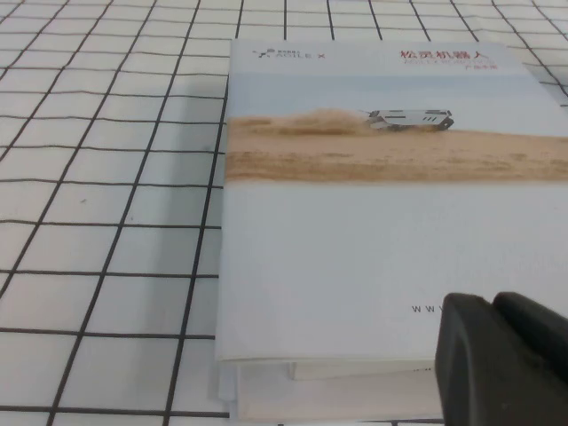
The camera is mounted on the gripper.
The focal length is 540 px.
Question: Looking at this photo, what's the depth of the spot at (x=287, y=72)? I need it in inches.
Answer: 14.7 in

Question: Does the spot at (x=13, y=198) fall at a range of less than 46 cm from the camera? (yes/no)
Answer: yes

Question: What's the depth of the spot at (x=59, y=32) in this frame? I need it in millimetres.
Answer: 542 mm

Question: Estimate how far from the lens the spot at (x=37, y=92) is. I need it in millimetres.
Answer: 447 mm

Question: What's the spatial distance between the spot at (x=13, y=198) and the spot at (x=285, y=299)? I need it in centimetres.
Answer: 21.5 cm

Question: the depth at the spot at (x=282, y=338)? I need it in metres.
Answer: 0.205 m

